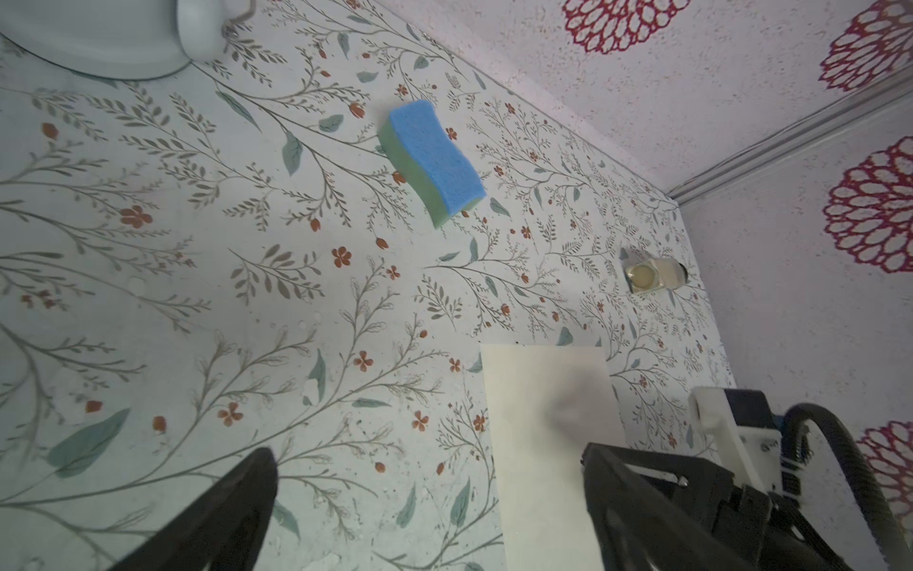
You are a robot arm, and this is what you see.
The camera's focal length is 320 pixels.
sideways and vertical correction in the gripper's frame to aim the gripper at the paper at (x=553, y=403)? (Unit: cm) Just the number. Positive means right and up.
(12.9, -16.1)
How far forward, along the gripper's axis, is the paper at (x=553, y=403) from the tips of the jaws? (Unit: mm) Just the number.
177
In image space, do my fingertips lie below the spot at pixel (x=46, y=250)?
Yep
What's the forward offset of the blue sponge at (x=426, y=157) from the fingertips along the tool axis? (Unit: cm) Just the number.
25.5
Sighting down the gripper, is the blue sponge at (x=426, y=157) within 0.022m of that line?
Nope
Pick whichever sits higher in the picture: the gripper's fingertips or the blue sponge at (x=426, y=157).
The blue sponge at (x=426, y=157)
